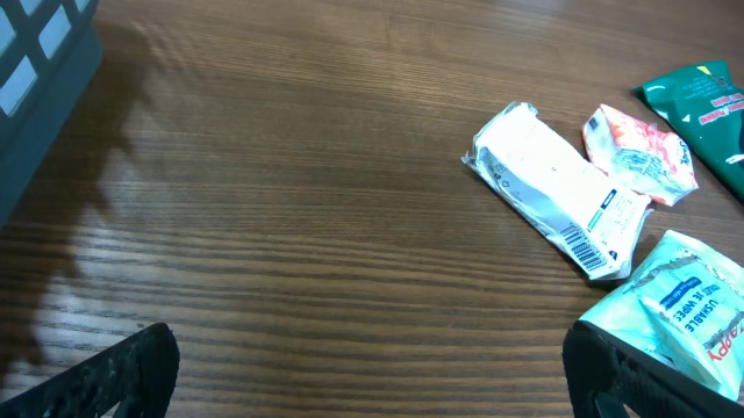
Question: Suppose a laser rangefinder on the camera measures both. Which reflection returns sooner, the teal packet at [693, 96] or the printed barcode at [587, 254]?
Answer: the printed barcode

Question: Drag the printed barcode horizontally toward the nearest side edge of the frame. Which of its sides is at the back, left or right?
Answer: left

Question: If the only one of the teal packet at [693, 96] and the printed barcode left unmoved is the one nearest the lens, is the teal packet at [693, 96] left unmoved?
Answer: no

